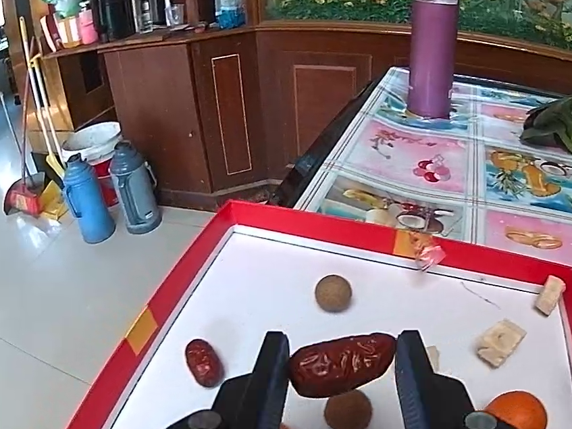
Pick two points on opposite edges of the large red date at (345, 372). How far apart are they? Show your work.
Actual span ≈ 1.6 cm
Edges: (338, 339), (349, 391)
Apparent span = √((349 - 338)² + (391 - 339)²) = 53 px
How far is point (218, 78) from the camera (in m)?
1.370
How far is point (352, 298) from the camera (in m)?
0.270
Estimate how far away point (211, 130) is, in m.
1.478
